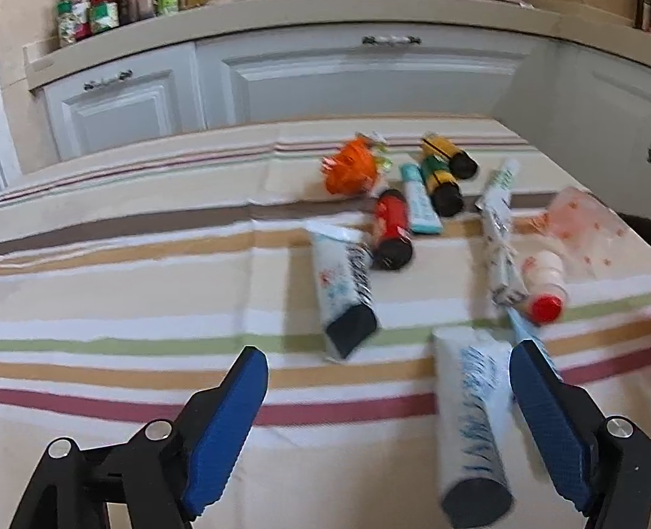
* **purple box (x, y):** Purple box not visible
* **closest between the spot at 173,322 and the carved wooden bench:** No carved wooden bench visible
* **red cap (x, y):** 547,310
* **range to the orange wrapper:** 10.8 inches
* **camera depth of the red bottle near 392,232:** 8.7 inches
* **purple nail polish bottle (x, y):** Not in view
